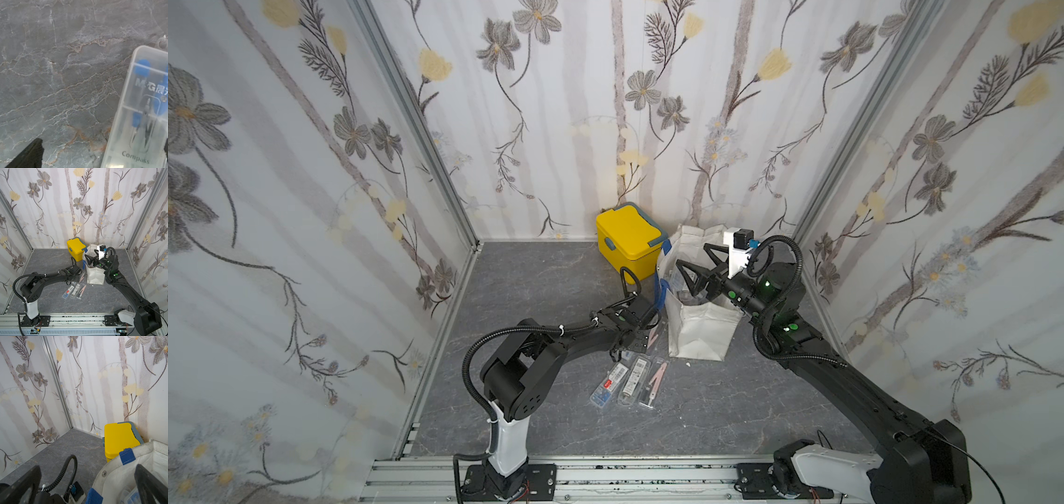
[request] Does the camera see the blue compass seen at [143, 116] from a shorter distance than the surface at [24, 107]? (yes/no)
[reply] yes
[request] Does the camera see the surface at [11, 122] from a shorter distance than the surface at [161, 7]? (yes/no)
[reply] no
[request] the depth at the surface at [34, 64] in centimetres? A rough figure will do. Write numbers in words.
[reply] thirteen centimetres
[request] Are the camera and the surface at [111, 143] separated by more than 5 centimetres? (yes/no)
[reply] yes
